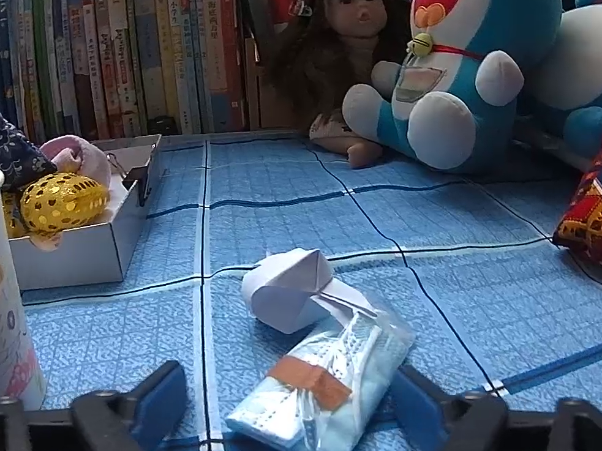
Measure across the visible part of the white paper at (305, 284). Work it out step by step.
Real size ≈ 3.1 cm
Edge pixels: (299, 248), (312, 323)
Size in pixels = √((312 - 299)² + (323 - 248)²) = 76 px
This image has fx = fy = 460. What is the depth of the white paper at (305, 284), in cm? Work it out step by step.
Distance = focal length × real size / size in pixels = 460 × 3.1 / 76 = 18.8 cm
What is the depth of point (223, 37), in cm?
53.9
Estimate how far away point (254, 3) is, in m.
0.524
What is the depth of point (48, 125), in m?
0.539
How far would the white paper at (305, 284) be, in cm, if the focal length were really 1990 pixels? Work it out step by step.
Distance = focal length × real size / size in pixels = 1990 × 3.1 / 76 = 81.2 cm
